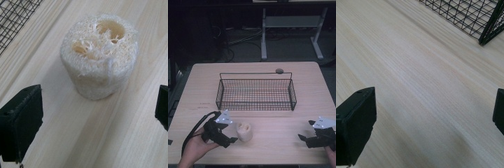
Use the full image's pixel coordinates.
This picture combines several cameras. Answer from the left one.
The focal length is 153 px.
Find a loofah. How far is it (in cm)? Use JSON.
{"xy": [98, 55], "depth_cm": 11.0}
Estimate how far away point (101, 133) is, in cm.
17.1
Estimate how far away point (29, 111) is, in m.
0.078
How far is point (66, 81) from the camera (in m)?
0.189
